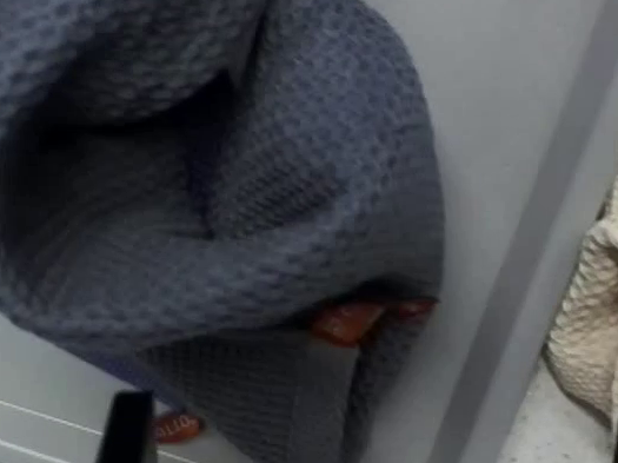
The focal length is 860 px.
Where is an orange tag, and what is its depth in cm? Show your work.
Pixel: (340, 325)
Endpoints: (312, 325), (373, 325)
Apparent size = 373 - 312 = 61 px
Actual size: about 1.8 cm
Distance = focal length * actual size / apparent size = 860 * 1.8 / 61 = 25.4 cm
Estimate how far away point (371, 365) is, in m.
0.284
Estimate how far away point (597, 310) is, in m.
0.287
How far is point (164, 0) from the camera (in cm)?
21.2
